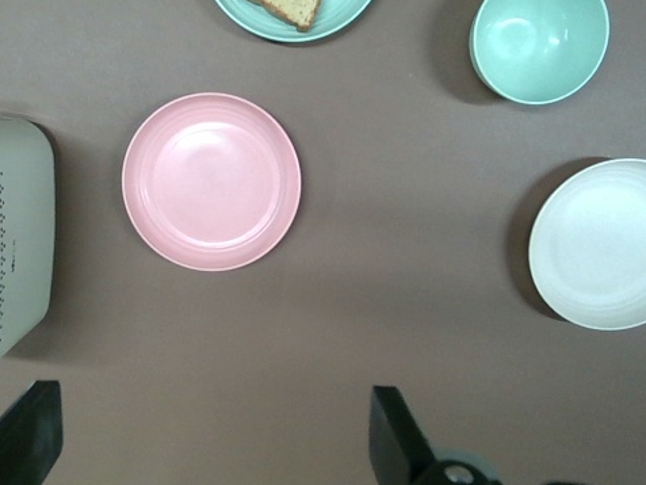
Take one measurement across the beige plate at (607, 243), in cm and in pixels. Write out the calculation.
True size ≈ 19.2 cm
Edge pixels: (603, 161), (603, 329)
Size in the image = 329 − 161 = 168 px
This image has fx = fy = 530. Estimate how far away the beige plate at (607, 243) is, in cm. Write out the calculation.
Depth = focal length × true size / size in the image = 530 × 19.2 / 168 = 60.6 cm
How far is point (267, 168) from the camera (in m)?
0.597
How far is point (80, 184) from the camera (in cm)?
60.9
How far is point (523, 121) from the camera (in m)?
0.584
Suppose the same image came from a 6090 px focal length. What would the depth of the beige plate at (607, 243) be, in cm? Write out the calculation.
Depth = focal length × true size / size in the image = 6090 × 19.2 / 168 = 696.0 cm
